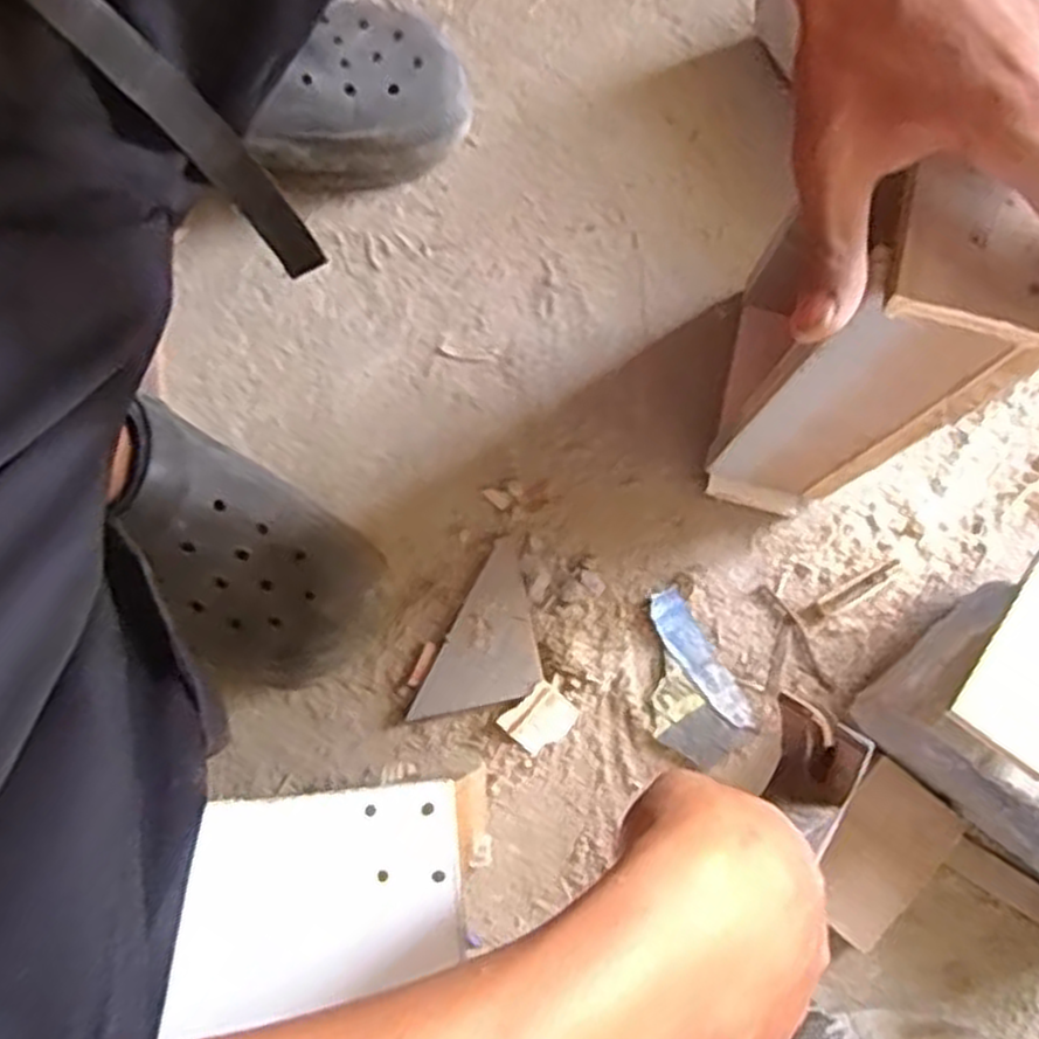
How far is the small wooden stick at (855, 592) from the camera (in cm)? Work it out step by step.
Opposite edges: (801, 621), (901, 566)
Physical size ≈ 7.1 cm
Size in pixels = √((901 − 801)² + (621 − 566)²) = 114 px
Focal length ≈ 930 px
Distance = focal length × physical size ÷ size in pixels = 930 × 7.1 ÷ 114 = 57.9 cm
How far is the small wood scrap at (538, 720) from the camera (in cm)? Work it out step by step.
Opposite edges: (499, 727), (559, 676)
Physical size ≈ 4.8 cm
Size in pixels = √((559 − 499)² + (727 − 676)²) = 79 px
Distance = focal length × physical size ÷ size in pixels = 930 × 4.8 ÷ 79 = 56.5 cm
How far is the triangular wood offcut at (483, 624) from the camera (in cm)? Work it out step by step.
Opposite edges: (516, 535), (418, 721)
Physical size ≈ 13.1 cm
Size in pixels = √((516 − 418)² + (721 − 535)²) = 210 px
Distance = focal length × physical size ÷ size in pixels = 930 × 13.1 ÷ 210 = 58.0 cm
